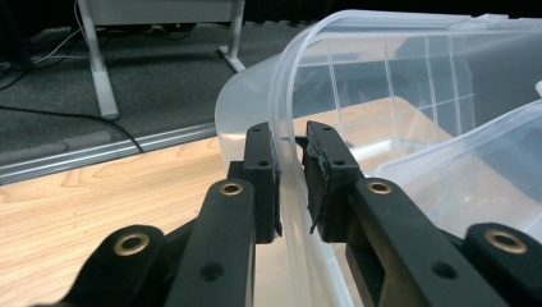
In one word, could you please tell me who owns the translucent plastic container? Unknown
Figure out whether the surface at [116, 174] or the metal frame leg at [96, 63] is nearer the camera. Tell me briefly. Pretty sure it's the surface at [116, 174].
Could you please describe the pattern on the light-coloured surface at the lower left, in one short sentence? It has a pale wood-grain pattern.
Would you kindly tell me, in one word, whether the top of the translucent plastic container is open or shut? Open
